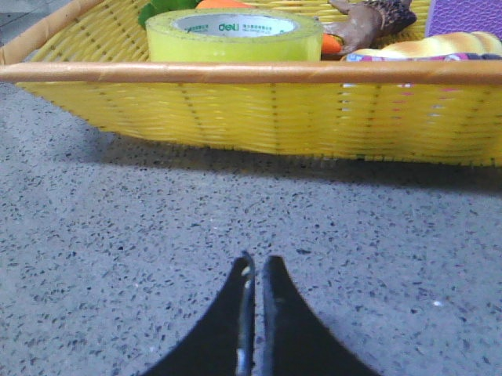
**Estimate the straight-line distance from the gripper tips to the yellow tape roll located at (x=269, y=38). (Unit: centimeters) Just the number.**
14

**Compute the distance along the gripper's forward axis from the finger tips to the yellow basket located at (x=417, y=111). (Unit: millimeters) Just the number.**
72

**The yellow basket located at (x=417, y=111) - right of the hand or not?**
Yes

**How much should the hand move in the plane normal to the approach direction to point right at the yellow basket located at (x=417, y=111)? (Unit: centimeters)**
7 to the right, 4 up

